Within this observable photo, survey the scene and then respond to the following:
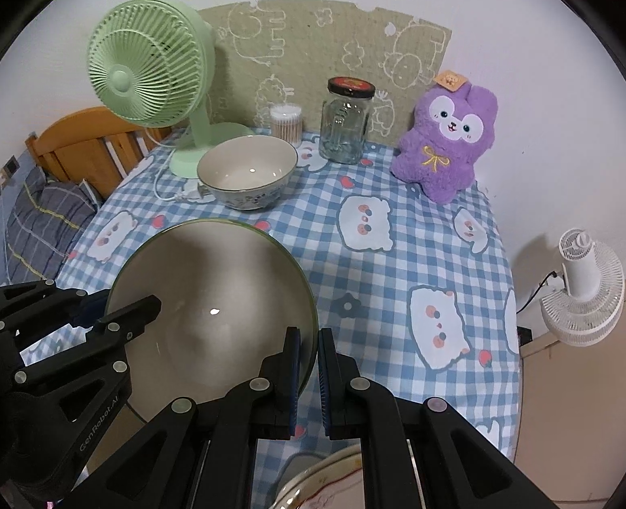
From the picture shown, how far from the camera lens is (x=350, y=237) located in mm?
317

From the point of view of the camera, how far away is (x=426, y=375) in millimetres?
223

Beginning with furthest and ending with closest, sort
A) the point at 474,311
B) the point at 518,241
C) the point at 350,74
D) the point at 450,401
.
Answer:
the point at 518,241 > the point at 350,74 > the point at 474,311 > the point at 450,401

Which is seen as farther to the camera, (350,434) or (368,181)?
(368,181)

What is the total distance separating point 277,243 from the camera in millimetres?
139

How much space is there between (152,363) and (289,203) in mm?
266

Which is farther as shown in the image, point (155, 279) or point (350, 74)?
point (350, 74)

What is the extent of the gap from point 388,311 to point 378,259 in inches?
2.68

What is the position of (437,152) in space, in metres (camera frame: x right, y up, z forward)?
(0.189, 0.157, 0.321)

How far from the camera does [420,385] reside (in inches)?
8.56

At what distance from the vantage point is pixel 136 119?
24.8 cm

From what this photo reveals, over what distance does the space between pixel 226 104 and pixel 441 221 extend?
46.7 cm

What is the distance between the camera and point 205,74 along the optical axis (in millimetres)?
215

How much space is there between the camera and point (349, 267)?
293 millimetres

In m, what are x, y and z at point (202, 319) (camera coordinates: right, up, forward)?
(-0.077, -0.044, 0.157)

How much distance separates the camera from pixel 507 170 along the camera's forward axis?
39.0 centimetres

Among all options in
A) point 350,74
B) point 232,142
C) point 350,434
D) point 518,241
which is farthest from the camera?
point 518,241

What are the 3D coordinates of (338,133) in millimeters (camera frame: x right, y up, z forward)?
(40, 188, 351)

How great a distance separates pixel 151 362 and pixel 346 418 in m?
0.13

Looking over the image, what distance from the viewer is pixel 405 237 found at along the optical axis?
32.5 centimetres

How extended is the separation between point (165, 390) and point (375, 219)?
314 millimetres

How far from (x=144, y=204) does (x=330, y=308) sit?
33.5 centimetres

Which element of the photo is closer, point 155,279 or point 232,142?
point 155,279
